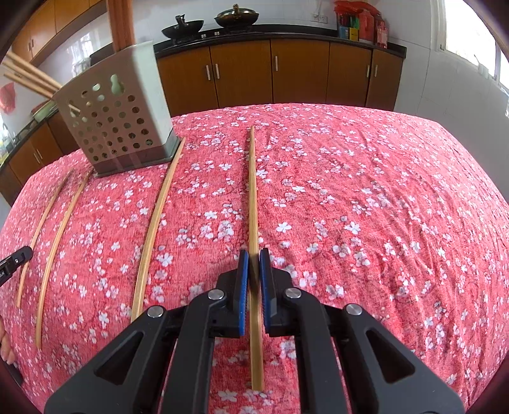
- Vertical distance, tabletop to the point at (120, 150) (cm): 3.1
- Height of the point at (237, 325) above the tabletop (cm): 4.7
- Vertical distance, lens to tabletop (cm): 12.1
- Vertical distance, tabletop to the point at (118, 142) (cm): 4.2
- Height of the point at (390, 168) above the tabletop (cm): 0.0
